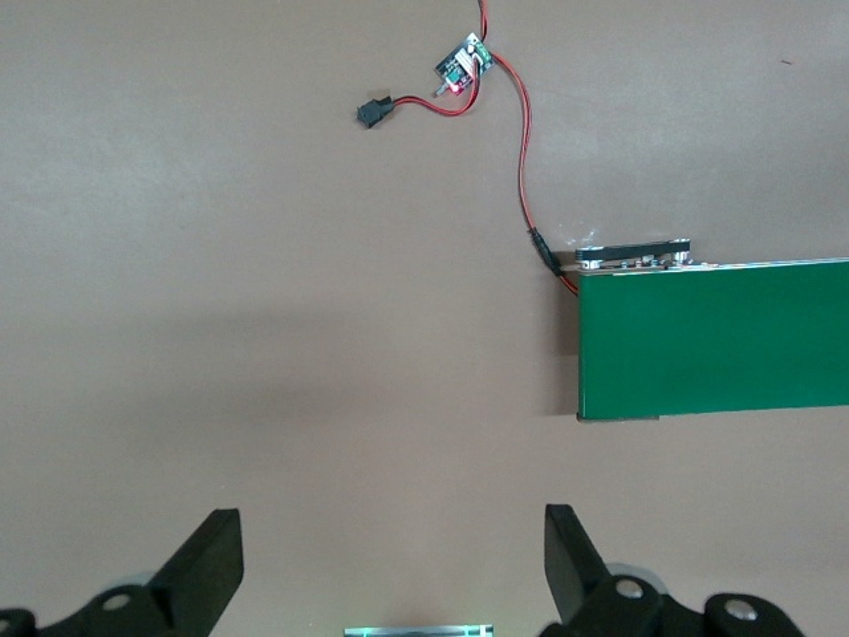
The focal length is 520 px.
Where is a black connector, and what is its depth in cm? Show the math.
Position in the image: (373, 112)
Opposite edges: (360, 120), (391, 99)
Span in the image = sqrt((391 - 360)^2 + (120 - 99)^2) = 37 px
True span ≈ 3.8 cm
Depth = focal length * true span / span in the image = 520 * 3.8 / 37 = 53.4 cm
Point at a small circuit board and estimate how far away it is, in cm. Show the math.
Position in the image: (455, 69)
Opposite edges: (435, 91), (484, 46)
Span in the image = sqrt((484 - 435)^2 + (91 - 46)^2) = 67 px
True span ≈ 6.4 cm
Depth = focal length * true span / span in the image = 520 * 6.4 / 67 = 49.7 cm
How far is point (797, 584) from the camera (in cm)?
64.1
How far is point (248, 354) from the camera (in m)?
0.589
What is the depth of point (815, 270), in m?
0.491
